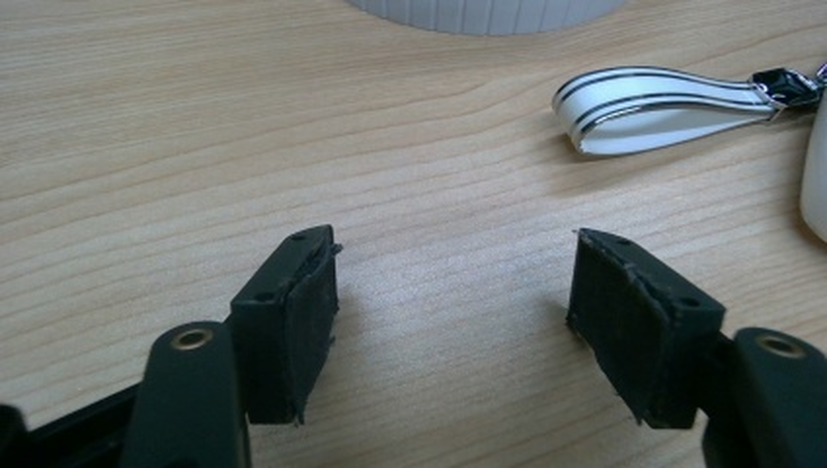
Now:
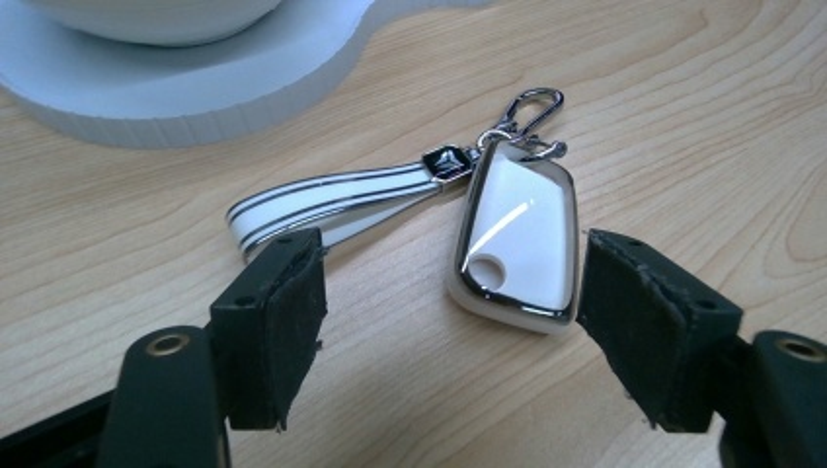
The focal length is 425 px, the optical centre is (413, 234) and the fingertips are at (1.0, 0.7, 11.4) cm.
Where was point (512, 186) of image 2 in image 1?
out of view
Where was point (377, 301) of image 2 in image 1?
[700, 216]
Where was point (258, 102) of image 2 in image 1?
out of view
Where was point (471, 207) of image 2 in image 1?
out of view
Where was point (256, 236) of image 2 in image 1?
[596, 114]
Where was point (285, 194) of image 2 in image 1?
[628, 76]
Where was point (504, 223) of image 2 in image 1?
out of view
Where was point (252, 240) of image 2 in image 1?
[591, 118]
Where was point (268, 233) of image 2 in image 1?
[610, 111]
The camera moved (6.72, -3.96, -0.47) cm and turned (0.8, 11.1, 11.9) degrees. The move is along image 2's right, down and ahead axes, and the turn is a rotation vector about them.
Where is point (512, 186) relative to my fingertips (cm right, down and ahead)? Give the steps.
In image 1: out of view, so can't triangulate
Depth by eye ≈ 15.0 cm
Right of the camera = (x - centre x) * depth / focal length = (512 - 413) * 15.0 / 425 = 3.5 cm
Down from the camera = (y - centre y) * depth / focal length = (186 - 234) * 15.0 / 425 = -1.7 cm
From the fingertips = (right, down, depth) - fingertips = (3.5, -1.7, 15.0) - (1.0, 0.7, 11.4) = (2.5, -2.4, 3.6) cm
Is that point where the fingertips would close? no
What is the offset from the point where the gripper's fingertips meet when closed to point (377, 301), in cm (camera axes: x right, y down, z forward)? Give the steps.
In image 1: (700, 216)
Lens distortion: small
Without the rotation = (700, 216) rotated by (-0.8, -11.1, -11.9) degrees = (585, 178)
Shift in x = 585 - 377 = 208 px
Pixels from centre = 585 - 413 = 172 px
Depth = (focal length * move right - pixels from centre * move ahead) / shift = (425 * 6.72 - 172 * (-0.47)) / 208 = (2856 - (-80.84)) / 208 = 2936.84 / 208 = 14.1 cm
Right of the camera = (x - centre x) * depth / focal length = (377 - 413) * 14.1 / 425 = -1.2 cm
Down from the camera = (y - centre y) * depth / focal length = (301 - 234) * 14.1 / 425 = 2.2 cm
From the fingertips = (right, down, depth) - fingertips = (-1.2, 2.2, 14.1) - (1.0, 0.7, 11.4) = (-2.2, 1.5, 2.7) cm
Is that point where the fingertips would close? no
